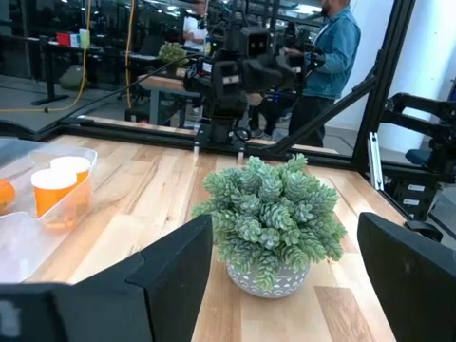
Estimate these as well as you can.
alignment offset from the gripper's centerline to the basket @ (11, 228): left: 24cm / down: 8cm
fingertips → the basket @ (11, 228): 29cm
